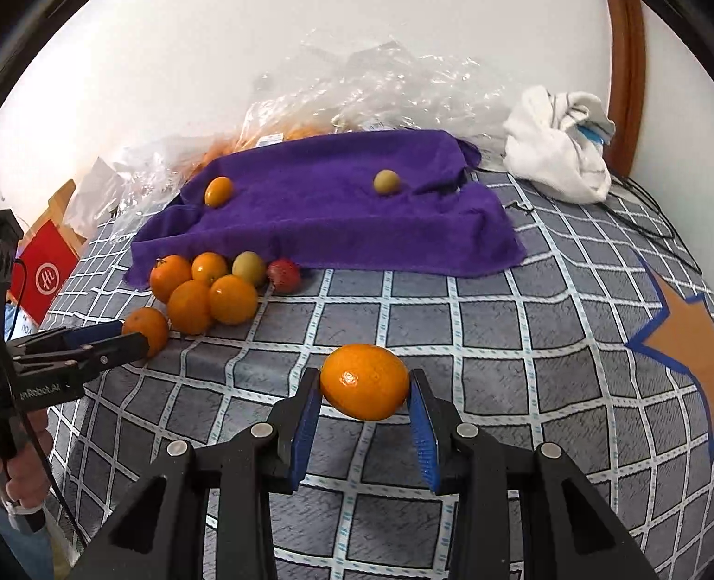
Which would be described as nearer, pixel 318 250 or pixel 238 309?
pixel 238 309

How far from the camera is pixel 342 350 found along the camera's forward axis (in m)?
0.114

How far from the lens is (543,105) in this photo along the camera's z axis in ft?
0.740

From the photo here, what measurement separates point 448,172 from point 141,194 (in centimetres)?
47.0

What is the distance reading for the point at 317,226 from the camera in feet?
0.625

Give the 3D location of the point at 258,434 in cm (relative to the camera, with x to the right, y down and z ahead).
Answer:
(-2.9, 4.2, 7.2)

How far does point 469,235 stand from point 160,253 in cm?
26.3

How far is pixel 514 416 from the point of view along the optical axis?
114mm

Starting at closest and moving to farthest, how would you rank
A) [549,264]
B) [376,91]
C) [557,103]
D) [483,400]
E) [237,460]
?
[237,460], [483,400], [549,264], [557,103], [376,91]

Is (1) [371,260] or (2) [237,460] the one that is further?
(1) [371,260]

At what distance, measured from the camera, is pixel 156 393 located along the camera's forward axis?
150 mm

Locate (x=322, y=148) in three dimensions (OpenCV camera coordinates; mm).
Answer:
(-45, -183, 334)

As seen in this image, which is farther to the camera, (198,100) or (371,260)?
(198,100)

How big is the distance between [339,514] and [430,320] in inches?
4.57

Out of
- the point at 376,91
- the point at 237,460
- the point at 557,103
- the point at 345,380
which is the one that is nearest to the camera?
the point at 237,460

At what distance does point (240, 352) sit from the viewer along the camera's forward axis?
0.167m

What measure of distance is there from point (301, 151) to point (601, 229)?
1.195ft

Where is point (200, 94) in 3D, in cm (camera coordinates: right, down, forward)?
(-32.3, -40.7, 41.9)

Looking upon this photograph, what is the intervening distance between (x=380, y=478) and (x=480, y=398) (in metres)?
0.063

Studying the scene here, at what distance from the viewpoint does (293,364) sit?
0.511ft

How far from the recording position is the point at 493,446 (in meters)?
0.064

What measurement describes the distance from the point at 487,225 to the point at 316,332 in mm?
130

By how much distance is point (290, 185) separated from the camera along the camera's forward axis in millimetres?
309
